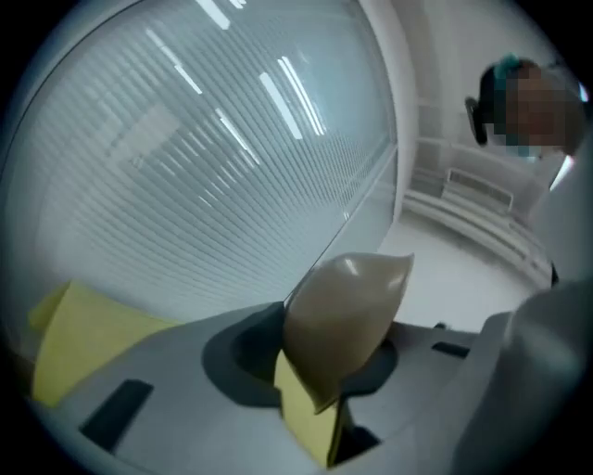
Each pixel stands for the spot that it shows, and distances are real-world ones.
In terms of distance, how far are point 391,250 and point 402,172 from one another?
0.885 meters

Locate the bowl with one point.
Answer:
[343, 312]

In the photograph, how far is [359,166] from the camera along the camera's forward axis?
2.110 feet

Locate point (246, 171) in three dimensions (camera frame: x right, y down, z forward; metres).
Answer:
(-0.127, -0.162, 0.319)

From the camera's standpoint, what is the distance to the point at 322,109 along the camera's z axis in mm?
368

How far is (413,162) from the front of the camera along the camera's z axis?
4.589 ft

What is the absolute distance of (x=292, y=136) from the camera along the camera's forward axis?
1.160 feet

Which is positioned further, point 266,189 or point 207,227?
point 266,189

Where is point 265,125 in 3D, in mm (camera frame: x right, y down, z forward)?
(-82, -278, 293)

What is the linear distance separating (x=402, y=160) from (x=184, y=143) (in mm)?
1533

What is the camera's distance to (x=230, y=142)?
26.3 centimetres

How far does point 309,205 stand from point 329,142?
24.7 cm

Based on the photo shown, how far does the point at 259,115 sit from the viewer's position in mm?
272

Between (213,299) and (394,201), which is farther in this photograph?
(394,201)

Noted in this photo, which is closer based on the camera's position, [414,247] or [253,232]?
[253,232]

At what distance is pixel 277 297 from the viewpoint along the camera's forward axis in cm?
60.6

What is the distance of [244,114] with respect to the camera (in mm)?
250

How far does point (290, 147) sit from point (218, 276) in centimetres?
43.7
